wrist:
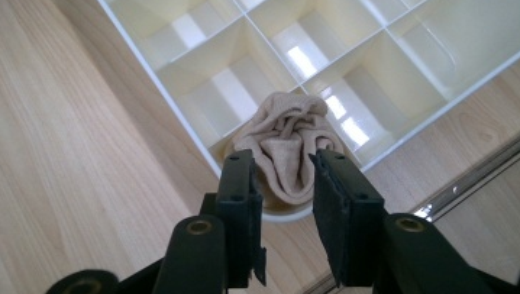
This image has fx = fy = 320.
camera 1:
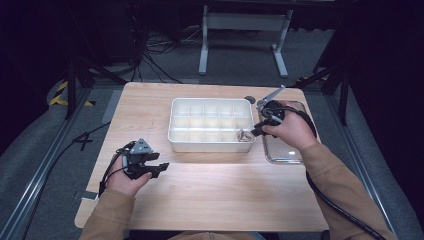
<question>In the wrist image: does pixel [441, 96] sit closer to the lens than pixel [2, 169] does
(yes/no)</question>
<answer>Yes</answer>
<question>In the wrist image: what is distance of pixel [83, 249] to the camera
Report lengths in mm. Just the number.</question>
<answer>216</answer>
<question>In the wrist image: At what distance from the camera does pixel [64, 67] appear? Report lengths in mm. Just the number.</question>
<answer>244</answer>
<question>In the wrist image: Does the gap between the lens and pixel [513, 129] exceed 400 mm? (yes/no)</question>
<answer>No</answer>
